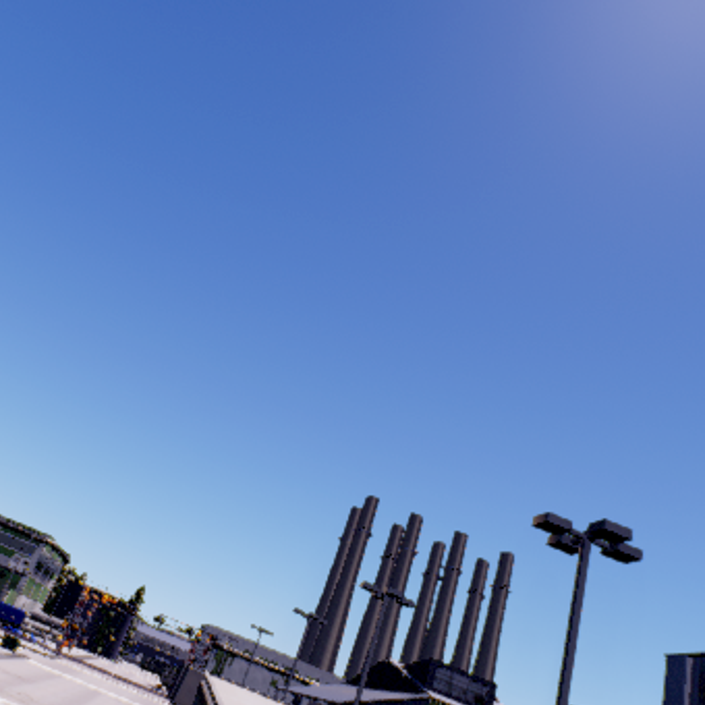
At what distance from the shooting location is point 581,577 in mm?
15793

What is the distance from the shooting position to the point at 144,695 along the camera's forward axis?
73934 millimetres

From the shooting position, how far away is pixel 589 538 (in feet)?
52.8

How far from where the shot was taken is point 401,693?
1877 inches

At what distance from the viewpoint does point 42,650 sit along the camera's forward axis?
75.0 m

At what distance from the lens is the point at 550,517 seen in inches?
627

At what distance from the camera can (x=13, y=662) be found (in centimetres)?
4954
